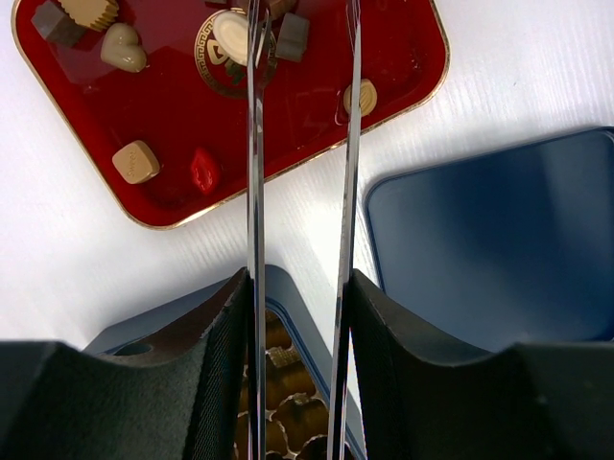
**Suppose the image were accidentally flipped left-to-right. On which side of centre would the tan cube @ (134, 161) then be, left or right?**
right

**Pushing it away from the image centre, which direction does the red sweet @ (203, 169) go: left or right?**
left

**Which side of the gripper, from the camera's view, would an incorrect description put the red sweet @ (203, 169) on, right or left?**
right

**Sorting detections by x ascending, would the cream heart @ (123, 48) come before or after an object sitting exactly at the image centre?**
before

